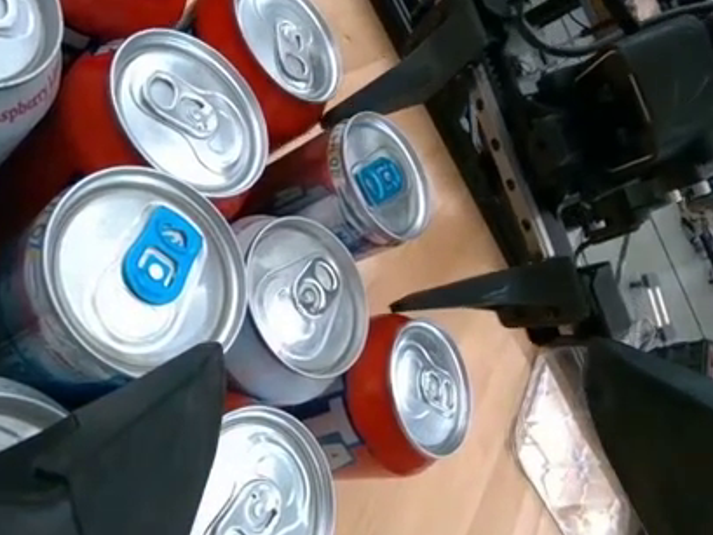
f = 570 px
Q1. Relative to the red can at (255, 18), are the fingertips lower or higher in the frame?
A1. Lower

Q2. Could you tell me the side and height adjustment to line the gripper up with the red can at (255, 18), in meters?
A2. Left 0.043 m, up 0.073 m

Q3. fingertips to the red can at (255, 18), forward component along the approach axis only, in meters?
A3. 0.120 m

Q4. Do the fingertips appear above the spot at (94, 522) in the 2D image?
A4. Yes

